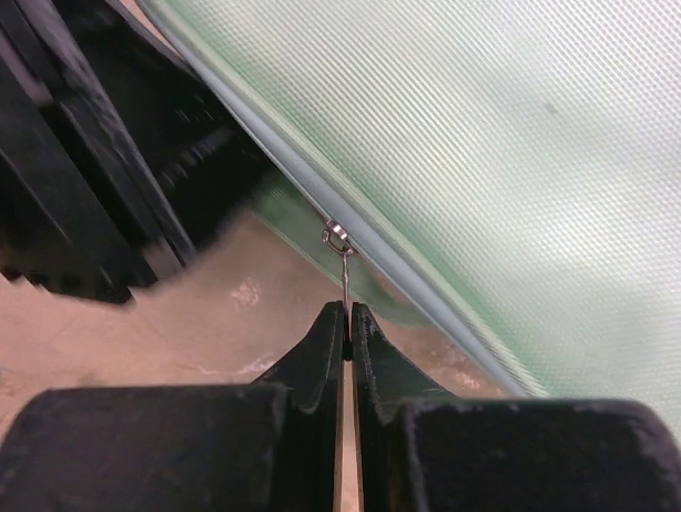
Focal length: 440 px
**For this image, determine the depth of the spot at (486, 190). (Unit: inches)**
4.3 inches or so.

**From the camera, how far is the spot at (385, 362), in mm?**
About 92 millimeters from the camera.

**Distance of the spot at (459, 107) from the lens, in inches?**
4.3 inches or so.

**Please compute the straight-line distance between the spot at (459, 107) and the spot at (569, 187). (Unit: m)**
~0.034 meters

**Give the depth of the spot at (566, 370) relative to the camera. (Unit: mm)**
About 113 millimeters from the camera.

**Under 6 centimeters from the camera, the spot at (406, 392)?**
no

